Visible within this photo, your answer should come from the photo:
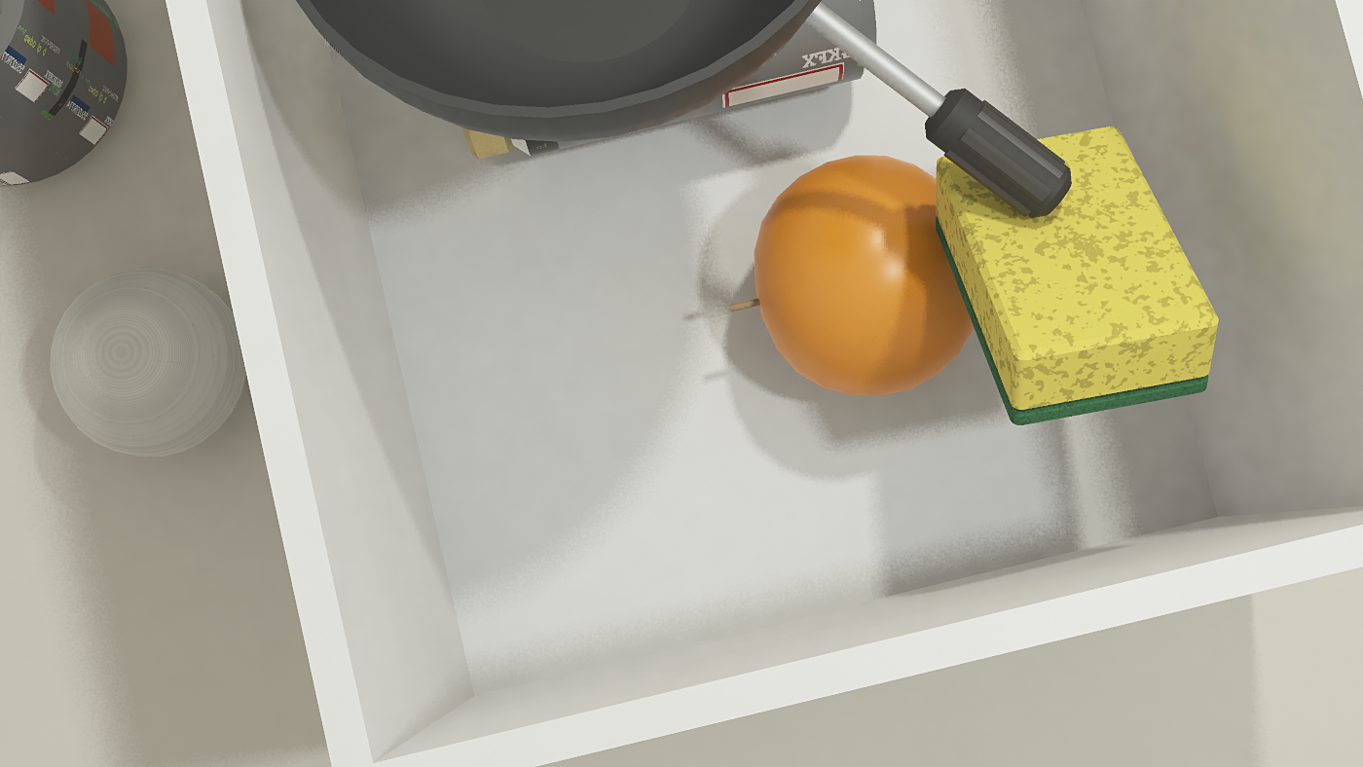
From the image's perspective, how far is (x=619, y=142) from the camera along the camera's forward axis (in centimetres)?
68.0

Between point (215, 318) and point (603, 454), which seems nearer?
point (215, 318)

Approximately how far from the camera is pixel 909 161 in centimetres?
67.9

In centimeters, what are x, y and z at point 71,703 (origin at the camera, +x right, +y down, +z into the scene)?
(-22.3, 11.7, 66.3)

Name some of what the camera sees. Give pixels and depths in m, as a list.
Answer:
- screwdriver (963, 127): 0.536 m
- sponge (1078, 287): 0.531 m

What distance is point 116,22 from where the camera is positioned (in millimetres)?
678

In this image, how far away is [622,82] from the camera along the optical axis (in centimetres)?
51.4

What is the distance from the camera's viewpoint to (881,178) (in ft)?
1.98

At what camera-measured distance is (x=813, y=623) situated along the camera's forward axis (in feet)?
1.97

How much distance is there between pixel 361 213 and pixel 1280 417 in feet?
1.08

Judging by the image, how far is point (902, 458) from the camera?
66.8 centimetres

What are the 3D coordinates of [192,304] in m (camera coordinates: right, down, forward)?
(-0.168, -0.027, 0.623)

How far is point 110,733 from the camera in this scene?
0.66 m

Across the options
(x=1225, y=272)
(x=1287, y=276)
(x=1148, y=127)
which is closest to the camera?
(x=1287, y=276)

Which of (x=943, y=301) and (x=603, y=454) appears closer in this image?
(x=943, y=301)

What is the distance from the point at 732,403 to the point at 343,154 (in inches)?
6.61

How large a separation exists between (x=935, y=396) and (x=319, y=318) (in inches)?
9.82

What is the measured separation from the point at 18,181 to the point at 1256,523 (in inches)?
17.83
